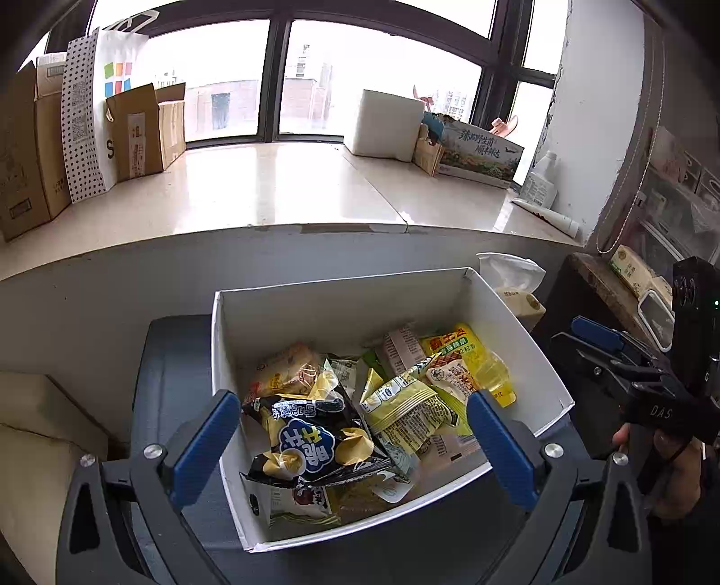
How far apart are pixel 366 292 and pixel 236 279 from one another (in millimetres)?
175

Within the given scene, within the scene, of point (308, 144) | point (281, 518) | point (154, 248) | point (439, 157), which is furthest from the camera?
point (308, 144)

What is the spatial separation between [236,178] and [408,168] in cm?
39.8

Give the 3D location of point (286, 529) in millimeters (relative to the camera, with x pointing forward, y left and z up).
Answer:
(184, 61, -193)

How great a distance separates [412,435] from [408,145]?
0.673 metres

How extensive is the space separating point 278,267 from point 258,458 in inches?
9.32

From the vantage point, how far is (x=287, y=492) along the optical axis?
0.182 meters

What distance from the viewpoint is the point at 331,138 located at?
2.344ft

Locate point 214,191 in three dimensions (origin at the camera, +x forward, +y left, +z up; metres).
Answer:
(0.363, 0.219, 0.188)

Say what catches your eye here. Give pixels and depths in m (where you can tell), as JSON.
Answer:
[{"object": "white open box", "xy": [342, 288], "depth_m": 0.271}, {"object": "wide stone sill", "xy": [270, 189], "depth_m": 0.384}, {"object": "wooden shelf", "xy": [603, 288]}]

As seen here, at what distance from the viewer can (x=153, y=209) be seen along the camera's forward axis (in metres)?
0.309

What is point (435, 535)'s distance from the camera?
0.199 metres

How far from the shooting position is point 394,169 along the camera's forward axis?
56.3 cm

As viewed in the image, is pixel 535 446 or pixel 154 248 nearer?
pixel 535 446

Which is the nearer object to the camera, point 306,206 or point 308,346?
point 308,346

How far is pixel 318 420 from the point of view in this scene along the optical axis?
0.183m

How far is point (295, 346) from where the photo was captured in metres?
0.289

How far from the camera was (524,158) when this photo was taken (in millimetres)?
661
